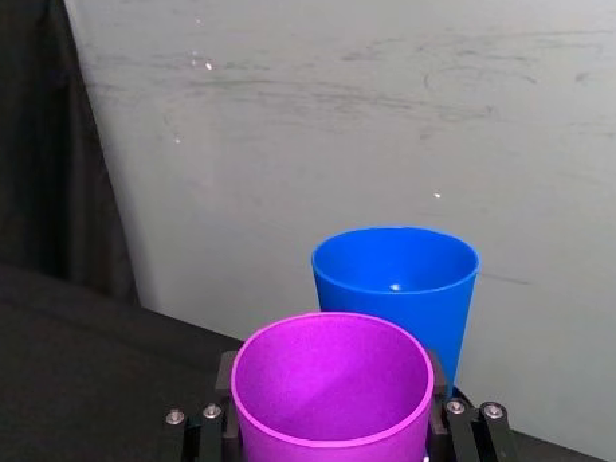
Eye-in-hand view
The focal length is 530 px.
viewer distance to the spot at (532, 412) (centimeters)	66.4
distance from camera to the spot at (431, 306) (centimeters)	19.0
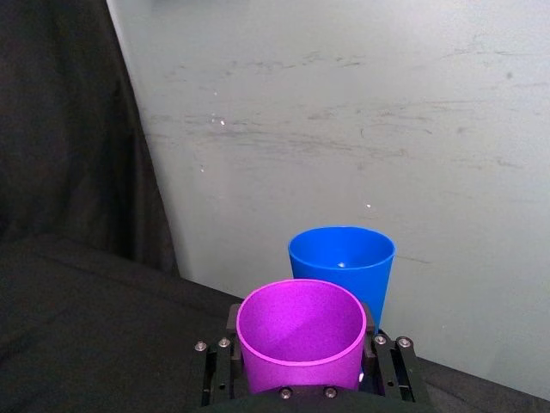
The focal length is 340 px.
viewer distance to the spot at (239, 364) (centimeters)	13.7
distance from camera to the spot at (364, 273) (centimeters)	19.0
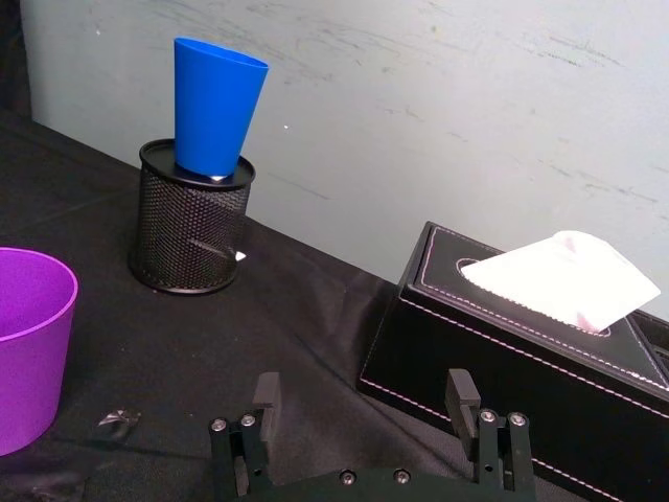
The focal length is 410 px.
viewer distance to the spot at (120, 429) (centimeters)	21.8
distance from camera to the spot at (636, 69) (centimeters)	50.8
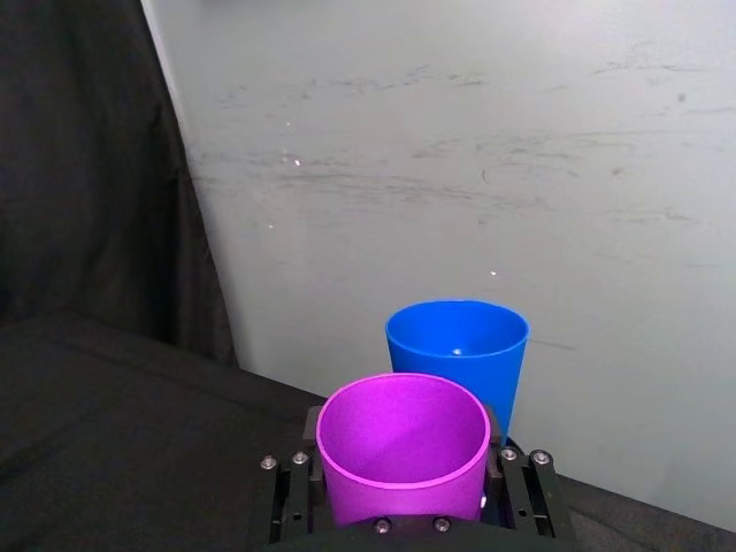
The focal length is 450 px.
viewer distance to the spot at (444, 314) (centimeters)	21.2
distance from camera to the spot at (197, 248) (centimeters)	86.3
